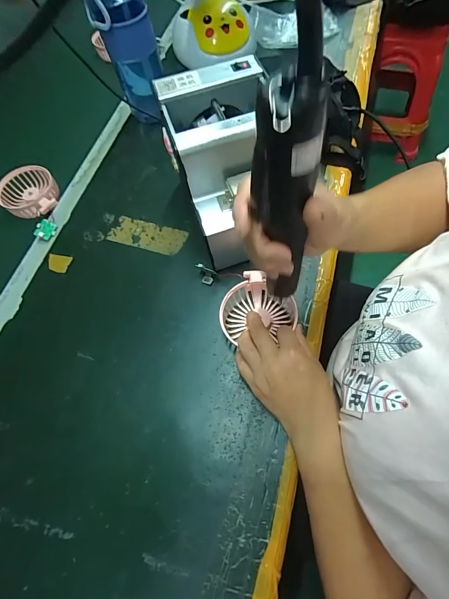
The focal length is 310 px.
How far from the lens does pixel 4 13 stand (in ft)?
3.171

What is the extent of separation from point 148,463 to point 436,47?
1.516 meters

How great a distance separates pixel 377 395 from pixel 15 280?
48.2 centimetres

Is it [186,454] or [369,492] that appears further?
[186,454]

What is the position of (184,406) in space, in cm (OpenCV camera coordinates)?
(-4.5, 12.5, 35.3)

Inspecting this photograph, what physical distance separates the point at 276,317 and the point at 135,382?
0.187 metres

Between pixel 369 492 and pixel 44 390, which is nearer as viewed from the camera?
pixel 369 492

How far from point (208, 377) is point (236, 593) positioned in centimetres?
20.4

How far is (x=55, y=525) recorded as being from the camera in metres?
0.312

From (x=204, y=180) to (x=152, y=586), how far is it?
412mm

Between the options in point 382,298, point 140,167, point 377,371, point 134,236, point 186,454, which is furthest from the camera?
point 140,167

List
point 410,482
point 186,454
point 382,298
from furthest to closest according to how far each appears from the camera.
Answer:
point 186,454 → point 382,298 → point 410,482

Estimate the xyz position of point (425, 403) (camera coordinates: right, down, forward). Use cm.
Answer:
(15.0, 7.8, 21.2)

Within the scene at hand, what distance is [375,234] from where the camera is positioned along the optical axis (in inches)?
11.96

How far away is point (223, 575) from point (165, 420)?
0.156 m

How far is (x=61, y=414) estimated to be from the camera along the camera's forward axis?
0.365 m

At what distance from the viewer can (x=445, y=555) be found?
162 millimetres

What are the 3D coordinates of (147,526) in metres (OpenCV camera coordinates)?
(-0.075, 0.228, 0.300)

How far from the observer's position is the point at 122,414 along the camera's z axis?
1.163 feet

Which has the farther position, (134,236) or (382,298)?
(134,236)

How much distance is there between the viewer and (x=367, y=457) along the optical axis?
23.1cm

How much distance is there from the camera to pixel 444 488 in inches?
6.92

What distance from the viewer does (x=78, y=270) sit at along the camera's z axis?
0.451 m
